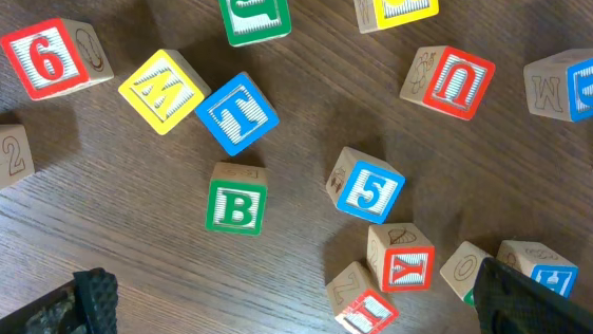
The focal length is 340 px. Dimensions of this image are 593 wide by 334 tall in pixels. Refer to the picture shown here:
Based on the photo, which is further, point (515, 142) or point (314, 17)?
point (515, 142)

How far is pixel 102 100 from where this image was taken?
18.8 centimetres

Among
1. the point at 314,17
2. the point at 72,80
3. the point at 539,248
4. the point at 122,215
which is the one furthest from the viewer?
the point at 539,248

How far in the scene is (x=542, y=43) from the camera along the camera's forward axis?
0.667 ft

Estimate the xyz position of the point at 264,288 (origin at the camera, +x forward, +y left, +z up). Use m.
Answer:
(0.235, 0.022, -0.083)

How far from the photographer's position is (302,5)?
18.4cm

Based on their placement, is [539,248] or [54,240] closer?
[54,240]

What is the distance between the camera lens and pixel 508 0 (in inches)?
7.63

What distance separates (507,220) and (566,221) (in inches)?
1.74

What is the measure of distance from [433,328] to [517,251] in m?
0.085

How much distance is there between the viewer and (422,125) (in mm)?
211

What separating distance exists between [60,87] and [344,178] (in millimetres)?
148

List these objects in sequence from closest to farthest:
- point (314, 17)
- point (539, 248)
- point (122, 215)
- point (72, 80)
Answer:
point (72, 80)
point (314, 17)
point (122, 215)
point (539, 248)

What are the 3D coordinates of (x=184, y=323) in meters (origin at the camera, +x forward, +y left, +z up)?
(0.238, 0.079, -0.110)

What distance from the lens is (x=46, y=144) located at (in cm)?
19.2

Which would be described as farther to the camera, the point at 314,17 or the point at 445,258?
the point at 445,258

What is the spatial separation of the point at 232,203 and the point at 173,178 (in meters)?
0.049

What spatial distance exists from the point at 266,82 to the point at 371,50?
0.063 m

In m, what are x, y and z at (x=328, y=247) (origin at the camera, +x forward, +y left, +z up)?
(0.231, -0.021, -0.054)

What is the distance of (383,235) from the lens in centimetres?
21.5

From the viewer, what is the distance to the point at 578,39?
0.671ft

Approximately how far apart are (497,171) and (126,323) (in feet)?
0.890

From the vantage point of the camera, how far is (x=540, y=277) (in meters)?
0.216
